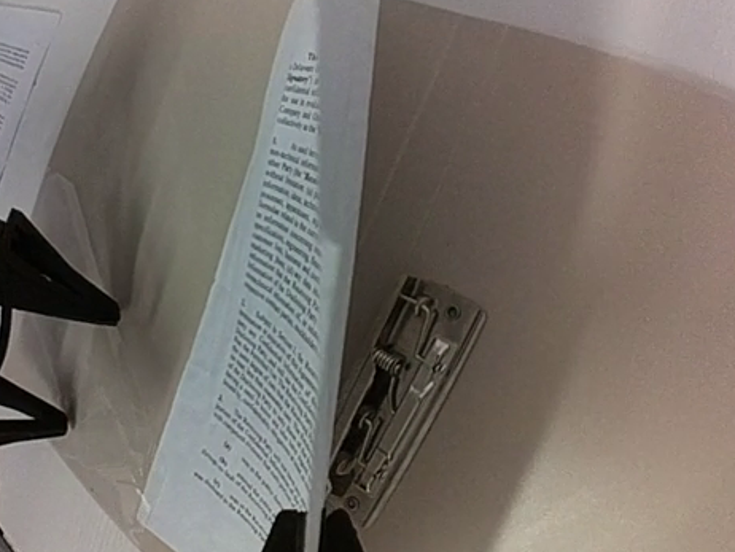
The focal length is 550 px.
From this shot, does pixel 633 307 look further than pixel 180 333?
No

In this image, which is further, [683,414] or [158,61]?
[158,61]

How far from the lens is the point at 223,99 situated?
252mm

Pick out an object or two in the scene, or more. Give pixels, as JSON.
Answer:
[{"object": "sheet", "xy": [285, 285]}]

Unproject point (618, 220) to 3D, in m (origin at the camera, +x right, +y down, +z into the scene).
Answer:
(0.087, -0.018, 0.176)

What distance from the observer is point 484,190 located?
0.197 metres

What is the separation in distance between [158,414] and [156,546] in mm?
77

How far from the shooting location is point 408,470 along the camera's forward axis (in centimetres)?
20.2

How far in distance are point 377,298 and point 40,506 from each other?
0.945 feet

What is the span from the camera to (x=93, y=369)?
0.927ft

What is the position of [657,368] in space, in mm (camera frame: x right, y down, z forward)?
(99, 32, 167)

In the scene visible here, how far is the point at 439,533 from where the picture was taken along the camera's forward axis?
195mm

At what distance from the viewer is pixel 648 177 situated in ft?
0.563

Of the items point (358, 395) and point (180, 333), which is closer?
point (358, 395)

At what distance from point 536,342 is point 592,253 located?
0.120 feet

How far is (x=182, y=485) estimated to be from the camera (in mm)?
249

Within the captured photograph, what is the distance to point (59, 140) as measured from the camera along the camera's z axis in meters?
0.313

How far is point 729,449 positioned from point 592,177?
0.107 m
